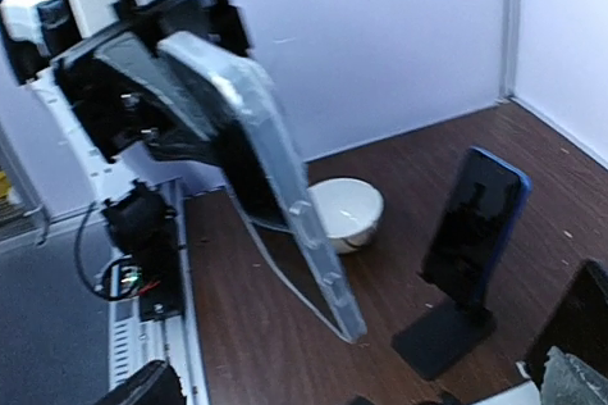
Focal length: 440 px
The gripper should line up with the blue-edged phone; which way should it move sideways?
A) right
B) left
A
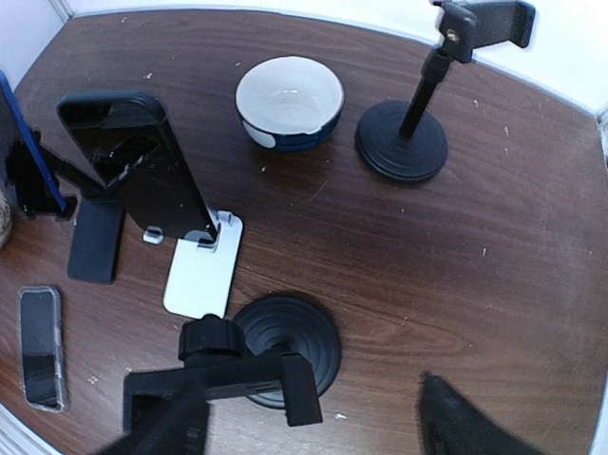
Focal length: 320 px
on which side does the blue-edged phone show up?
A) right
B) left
B
